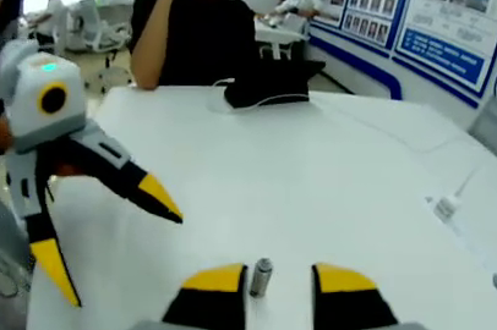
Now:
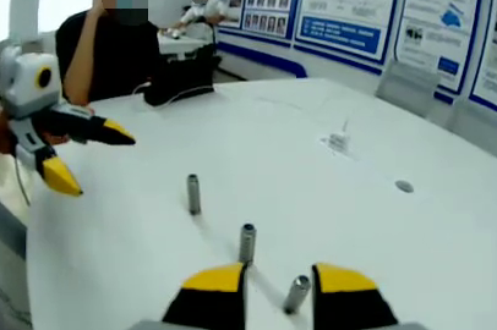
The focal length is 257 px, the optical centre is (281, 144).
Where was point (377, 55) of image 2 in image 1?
[477, 87]
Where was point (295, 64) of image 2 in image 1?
[391, 77]
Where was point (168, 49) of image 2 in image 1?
[263, 36]
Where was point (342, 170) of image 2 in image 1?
[445, 252]
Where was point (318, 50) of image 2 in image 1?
[417, 68]
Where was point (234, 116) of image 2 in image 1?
[330, 143]
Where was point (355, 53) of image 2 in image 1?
[455, 79]
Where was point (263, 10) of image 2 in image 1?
[365, 13]
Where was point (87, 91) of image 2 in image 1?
[159, 70]
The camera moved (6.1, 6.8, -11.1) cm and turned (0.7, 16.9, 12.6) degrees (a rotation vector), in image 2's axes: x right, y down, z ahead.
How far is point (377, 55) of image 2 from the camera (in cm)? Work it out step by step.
Match in image 1: (477, 87)
Lens distortion: too large to triangulate
Depth ≈ 215.1 cm
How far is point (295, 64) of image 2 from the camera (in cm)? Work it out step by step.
Match in image 1: (391, 77)
Lens distortion: too large to triangulate
Depth ≈ 298.7 cm
